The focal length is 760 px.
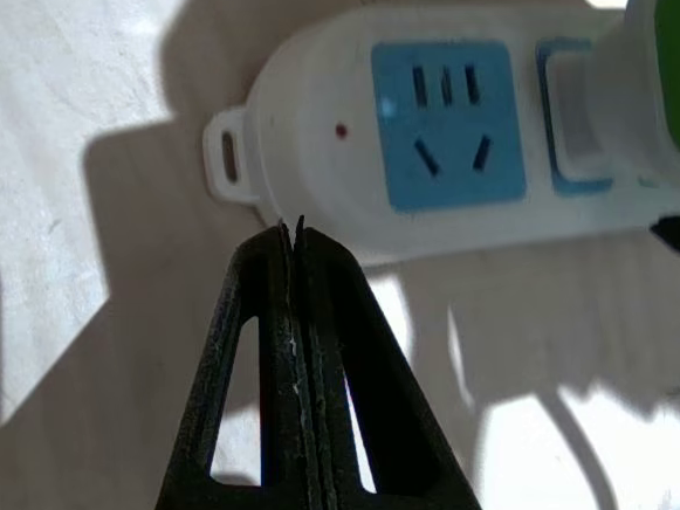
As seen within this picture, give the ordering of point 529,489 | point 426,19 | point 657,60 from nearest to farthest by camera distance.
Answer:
point 657,60, point 426,19, point 529,489

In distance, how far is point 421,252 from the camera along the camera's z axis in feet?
0.535

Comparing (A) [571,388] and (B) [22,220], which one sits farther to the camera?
(A) [571,388]

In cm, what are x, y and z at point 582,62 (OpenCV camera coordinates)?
(4.9, -4.0, 17.0)

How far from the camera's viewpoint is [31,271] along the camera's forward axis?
163mm

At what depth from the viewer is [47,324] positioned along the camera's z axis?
0.537 feet

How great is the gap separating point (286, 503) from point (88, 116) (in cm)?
12.1

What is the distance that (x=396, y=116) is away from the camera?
6.06 inches

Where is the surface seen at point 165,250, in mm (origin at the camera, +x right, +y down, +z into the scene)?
(-41, -1, 176)

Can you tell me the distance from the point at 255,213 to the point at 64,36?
60 mm

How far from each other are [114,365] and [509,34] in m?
0.112

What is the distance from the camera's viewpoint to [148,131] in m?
0.177

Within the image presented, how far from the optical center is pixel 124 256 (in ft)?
0.565

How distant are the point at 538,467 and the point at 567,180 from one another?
0.079 metres

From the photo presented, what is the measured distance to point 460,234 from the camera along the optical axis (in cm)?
16.4

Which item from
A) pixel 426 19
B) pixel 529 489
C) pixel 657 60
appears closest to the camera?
pixel 657 60

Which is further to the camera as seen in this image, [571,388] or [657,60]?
[571,388]

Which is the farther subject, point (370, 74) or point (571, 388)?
point (571, 388)

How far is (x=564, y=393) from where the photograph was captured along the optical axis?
212 mm

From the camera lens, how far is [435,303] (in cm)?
19.7

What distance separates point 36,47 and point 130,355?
73mm

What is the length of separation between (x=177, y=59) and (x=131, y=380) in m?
0.077

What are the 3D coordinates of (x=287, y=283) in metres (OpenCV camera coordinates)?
(-0.008, 0.004, 0.114)
